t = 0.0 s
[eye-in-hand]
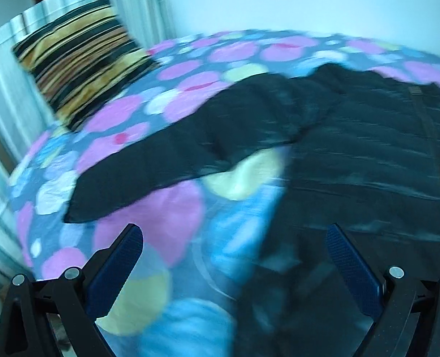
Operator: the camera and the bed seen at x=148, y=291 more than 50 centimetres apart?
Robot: no
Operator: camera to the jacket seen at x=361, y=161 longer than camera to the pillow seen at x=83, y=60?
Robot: no
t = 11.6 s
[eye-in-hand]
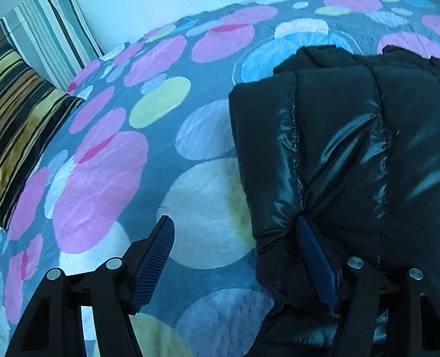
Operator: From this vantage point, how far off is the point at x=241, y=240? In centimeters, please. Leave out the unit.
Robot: 14.0
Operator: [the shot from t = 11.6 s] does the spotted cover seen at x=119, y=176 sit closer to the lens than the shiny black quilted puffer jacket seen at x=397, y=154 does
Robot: no
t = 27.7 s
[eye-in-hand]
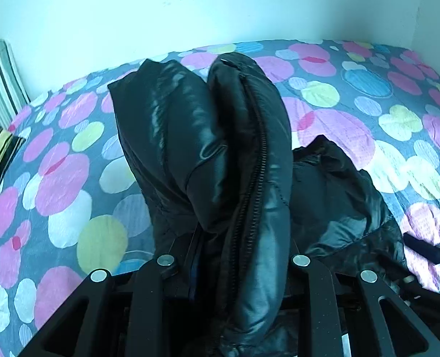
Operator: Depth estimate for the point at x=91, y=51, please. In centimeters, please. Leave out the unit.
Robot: 65.8
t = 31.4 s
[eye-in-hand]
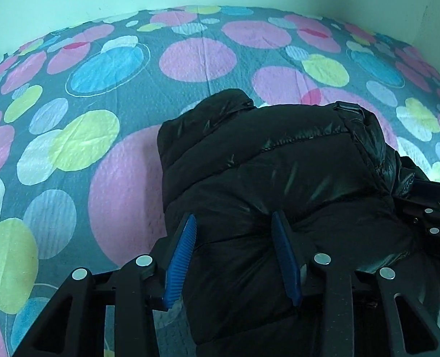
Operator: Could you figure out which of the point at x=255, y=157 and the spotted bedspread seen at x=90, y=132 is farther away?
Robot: spotted bedspread seen at x=90, y=132
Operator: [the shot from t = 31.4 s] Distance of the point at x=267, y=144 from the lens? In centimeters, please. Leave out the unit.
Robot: 12.7
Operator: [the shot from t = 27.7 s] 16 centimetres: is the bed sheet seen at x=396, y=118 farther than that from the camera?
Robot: yes
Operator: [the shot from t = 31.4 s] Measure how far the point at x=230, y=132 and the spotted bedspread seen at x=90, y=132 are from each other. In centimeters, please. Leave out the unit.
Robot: 19.9
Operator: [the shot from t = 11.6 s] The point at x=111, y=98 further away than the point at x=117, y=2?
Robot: no
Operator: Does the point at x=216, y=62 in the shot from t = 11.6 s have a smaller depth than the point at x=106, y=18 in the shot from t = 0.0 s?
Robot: yes
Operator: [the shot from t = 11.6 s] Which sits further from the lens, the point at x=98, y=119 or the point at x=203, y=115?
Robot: point at x=98, y=119
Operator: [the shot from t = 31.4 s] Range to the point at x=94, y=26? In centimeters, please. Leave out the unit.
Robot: 44.9
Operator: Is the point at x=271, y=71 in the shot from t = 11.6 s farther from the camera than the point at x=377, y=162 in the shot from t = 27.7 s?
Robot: no
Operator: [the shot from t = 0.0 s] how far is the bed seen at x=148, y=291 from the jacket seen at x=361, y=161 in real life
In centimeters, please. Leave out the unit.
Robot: 25.9
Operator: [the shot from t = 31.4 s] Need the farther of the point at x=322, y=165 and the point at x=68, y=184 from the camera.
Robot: point at x=68, y=184
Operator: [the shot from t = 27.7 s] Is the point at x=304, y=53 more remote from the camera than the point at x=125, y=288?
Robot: yes
